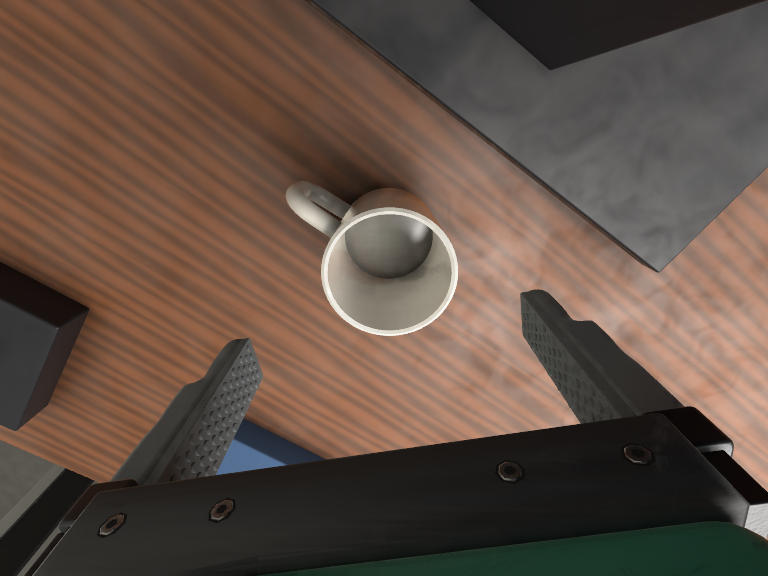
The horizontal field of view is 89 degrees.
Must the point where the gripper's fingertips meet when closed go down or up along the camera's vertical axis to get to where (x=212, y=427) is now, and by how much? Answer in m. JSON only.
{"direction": "down", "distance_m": 0.024}

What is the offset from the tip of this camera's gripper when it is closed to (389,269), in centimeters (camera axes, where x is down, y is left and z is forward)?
(-3.4, -0.3, 13.8)

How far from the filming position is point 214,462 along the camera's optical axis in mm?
123

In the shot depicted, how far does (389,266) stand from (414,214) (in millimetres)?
99

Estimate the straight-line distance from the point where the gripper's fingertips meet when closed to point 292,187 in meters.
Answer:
0.112

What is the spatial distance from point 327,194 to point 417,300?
0.092 m

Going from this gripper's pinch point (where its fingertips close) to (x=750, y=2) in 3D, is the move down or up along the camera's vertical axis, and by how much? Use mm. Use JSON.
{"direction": "up", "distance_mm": 95}

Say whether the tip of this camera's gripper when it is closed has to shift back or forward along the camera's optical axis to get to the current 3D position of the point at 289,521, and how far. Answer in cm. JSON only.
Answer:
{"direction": "back", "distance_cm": 9.9}

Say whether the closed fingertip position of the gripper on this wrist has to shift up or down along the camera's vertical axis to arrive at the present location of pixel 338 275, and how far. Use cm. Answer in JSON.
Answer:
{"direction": "up", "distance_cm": 2.8}

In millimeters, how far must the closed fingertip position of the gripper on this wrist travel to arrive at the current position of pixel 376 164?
156

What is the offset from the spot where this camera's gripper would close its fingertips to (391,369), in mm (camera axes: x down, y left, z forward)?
(51, -6, 180)

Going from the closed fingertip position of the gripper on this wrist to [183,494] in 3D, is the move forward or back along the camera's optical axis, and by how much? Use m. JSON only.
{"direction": "back", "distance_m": 0.089}

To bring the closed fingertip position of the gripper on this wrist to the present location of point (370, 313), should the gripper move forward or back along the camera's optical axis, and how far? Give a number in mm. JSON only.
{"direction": "forward", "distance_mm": 84}

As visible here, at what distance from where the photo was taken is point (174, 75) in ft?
0.843

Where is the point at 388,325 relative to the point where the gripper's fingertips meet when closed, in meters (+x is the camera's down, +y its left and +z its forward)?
(0.003, -0.002, 0.074)

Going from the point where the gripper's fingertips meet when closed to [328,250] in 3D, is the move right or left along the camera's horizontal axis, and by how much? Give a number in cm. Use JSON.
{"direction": "left", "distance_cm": 3.1}

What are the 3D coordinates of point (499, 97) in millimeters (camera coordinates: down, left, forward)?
(-116, -71, 241)

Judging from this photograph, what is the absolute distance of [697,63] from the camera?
23.3 centimetres

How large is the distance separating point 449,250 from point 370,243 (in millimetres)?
94

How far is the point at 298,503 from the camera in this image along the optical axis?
0.068 metres
